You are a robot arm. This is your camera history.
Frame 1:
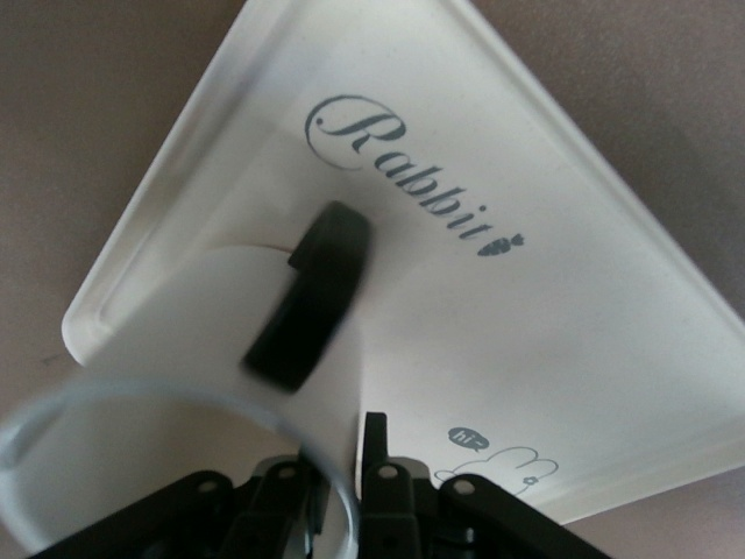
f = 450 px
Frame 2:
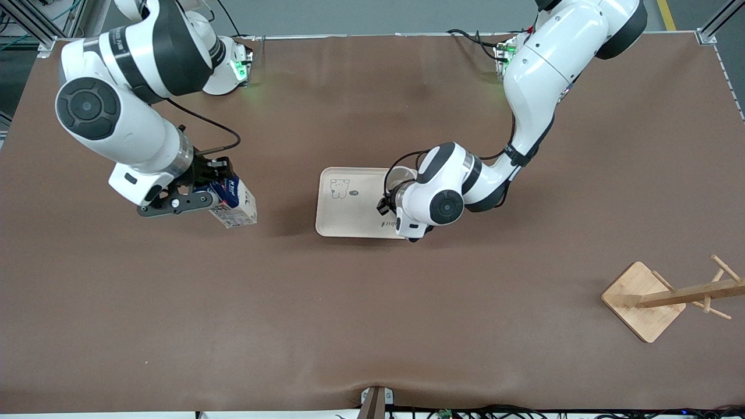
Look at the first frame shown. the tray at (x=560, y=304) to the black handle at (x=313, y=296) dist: 10.9 cm
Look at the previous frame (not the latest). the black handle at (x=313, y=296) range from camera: 12.8 cm
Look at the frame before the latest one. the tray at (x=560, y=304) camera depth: 18.4 cm
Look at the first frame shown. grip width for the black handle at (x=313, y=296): 1.9 cm
